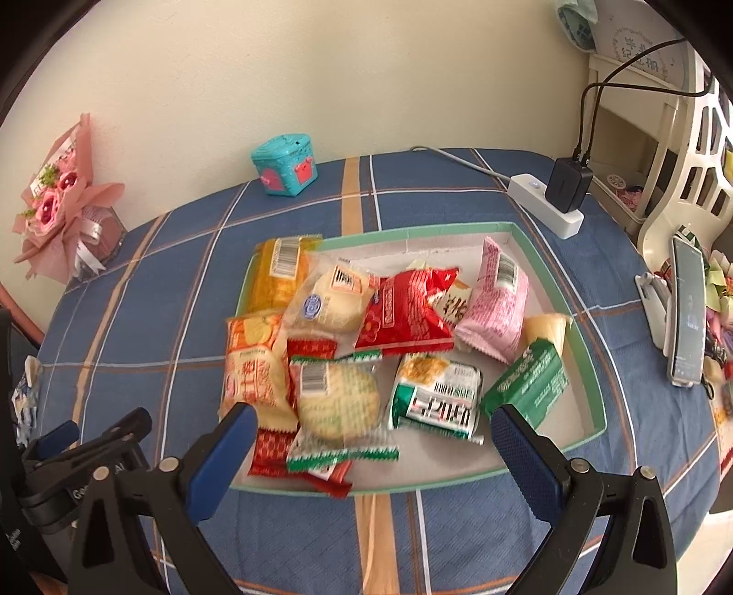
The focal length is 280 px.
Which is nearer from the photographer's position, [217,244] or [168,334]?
[168,334]

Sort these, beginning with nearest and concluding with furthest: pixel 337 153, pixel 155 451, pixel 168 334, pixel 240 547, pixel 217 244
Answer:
pixel 240 547 < pixel 155 451 < pixel 168 334 < pixel 217 244 < pixel 337 153

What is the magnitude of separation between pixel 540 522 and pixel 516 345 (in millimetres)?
143

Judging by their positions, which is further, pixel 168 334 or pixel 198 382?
pixel 168 334

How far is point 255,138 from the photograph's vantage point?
1.320 feet

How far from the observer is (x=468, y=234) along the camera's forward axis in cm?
28.1

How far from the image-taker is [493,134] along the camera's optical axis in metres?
0.422

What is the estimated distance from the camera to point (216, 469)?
0.068 m

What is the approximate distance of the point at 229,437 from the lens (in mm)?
80

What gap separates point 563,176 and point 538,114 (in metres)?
0.290

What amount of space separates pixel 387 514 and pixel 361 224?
0.305m

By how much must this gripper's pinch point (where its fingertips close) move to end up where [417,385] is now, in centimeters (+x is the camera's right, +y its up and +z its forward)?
(3.0, -0.7, 5.6)

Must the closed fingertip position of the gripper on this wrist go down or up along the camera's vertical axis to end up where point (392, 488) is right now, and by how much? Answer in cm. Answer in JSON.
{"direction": "down", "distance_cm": 6.8}

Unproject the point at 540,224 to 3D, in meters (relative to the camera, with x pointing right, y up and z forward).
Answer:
(0.225, 0.130, 0.310)

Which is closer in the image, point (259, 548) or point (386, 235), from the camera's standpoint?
point (259, 548)

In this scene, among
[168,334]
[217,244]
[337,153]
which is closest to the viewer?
[168,334]

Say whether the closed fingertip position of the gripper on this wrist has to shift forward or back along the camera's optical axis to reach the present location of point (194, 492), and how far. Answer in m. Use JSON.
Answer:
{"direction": "back", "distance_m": 0.075}

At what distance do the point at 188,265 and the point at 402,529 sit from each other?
0.411 meters

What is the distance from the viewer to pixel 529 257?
25.3 centimetres

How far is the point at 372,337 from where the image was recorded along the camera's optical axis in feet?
0.652

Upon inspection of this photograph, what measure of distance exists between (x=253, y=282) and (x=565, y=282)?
31.9cm

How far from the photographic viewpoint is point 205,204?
44.5 cm

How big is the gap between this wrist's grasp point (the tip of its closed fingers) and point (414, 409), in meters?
0.058

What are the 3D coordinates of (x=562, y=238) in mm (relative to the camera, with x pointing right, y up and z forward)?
(247, 108, 292)

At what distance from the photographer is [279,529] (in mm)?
161

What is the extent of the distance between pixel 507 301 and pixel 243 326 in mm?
205

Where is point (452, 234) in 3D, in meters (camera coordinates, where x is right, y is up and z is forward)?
(0.087, 0.093, 0.283)
